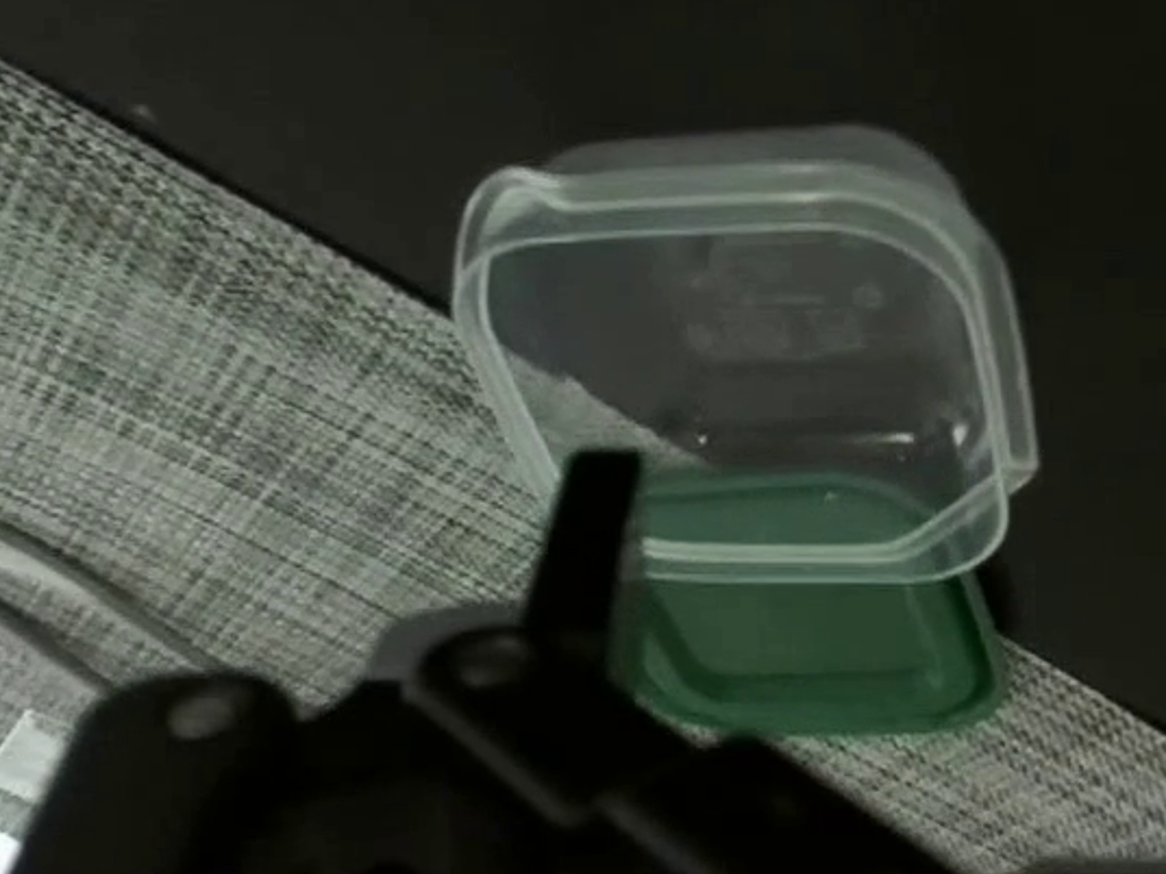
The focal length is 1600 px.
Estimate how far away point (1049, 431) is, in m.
0.303
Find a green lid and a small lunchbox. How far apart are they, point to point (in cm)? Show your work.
Green lid: at (801, 662), depth ≈ 36.6 cm
Small lunchbox: at (758, 333), depth ≈ 29.2 cm
Difference in the image plane ≈ 7.4 cm
Depth difference = 36.6 - 29.2 = 7.4 cm
Total distance = √(difference in the image plane² + depth difference²) = √(7.4² + 7.4²) = 10.5 cm
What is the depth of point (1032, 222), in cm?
26.7
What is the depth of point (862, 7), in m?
0.242
